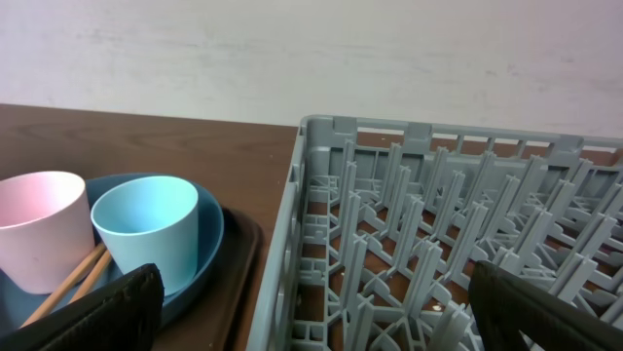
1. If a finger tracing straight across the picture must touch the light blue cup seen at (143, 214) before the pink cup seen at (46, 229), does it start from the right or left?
right
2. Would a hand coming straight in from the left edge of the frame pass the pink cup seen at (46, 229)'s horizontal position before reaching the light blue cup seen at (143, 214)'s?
yes
